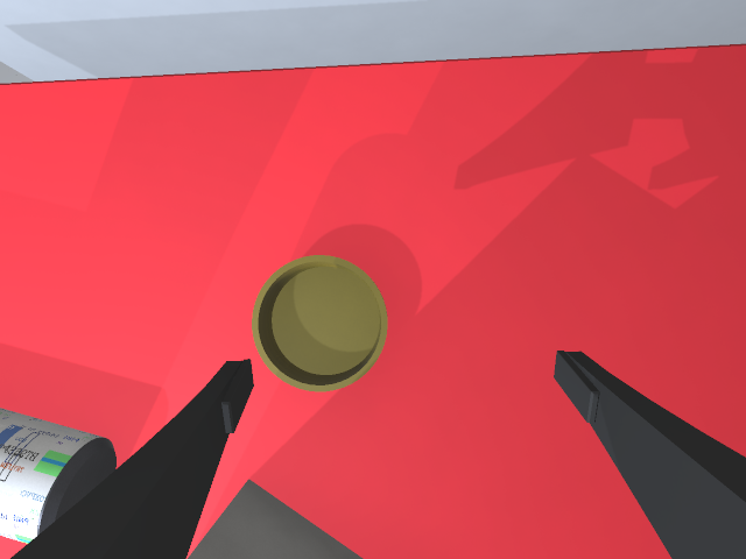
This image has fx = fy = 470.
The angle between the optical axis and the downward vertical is 3 deg.
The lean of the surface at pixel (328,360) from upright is 90 deg.
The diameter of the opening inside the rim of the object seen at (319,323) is 6 cm.
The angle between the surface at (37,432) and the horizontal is 77 deg.
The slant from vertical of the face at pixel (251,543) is 0 deg.
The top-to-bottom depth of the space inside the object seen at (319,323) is 2 cm.
